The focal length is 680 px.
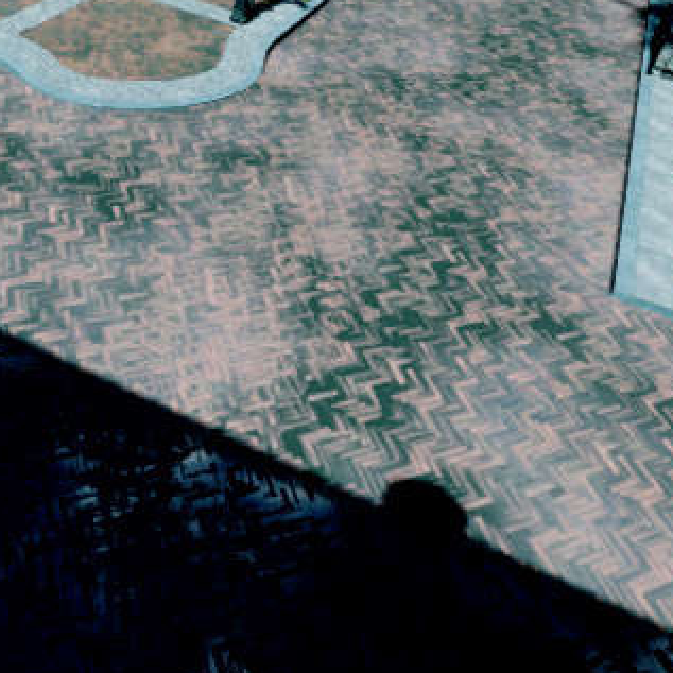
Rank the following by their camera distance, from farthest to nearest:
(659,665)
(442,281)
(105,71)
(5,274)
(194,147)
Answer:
(105,71)
(194,147)
(442,281)
(5,274)
(659,665)

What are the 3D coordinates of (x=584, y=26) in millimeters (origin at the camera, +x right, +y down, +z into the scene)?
(6287, -7932, 17030)

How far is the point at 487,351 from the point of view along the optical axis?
8.69 m

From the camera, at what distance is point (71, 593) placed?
592 cm

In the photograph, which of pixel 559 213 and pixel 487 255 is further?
pixel 559 213

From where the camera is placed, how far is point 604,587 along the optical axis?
6.85 m

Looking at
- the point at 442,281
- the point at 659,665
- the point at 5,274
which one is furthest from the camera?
the point at 442,281

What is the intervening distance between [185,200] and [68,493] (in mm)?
4783

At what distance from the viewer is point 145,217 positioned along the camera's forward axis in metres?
9.34

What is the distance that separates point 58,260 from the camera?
8501 mm

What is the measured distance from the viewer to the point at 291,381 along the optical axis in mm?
7849

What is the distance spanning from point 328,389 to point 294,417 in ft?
1.86

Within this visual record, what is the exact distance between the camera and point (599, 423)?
8207mm

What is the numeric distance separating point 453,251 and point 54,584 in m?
6.68

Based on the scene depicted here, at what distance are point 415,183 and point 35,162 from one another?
5.93 m

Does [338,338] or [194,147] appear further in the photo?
[194,147]

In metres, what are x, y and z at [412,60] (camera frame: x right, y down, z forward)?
(1.61, -5.93, 14.16)

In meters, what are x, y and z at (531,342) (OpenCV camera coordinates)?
(2.48, 0.04, 8.93)

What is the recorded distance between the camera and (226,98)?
11.9 metres

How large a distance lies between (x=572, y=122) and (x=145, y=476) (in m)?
10.8

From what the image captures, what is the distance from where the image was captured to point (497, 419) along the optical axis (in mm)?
7991

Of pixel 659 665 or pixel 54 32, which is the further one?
pixel 54 32

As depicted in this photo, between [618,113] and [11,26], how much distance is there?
12183mm
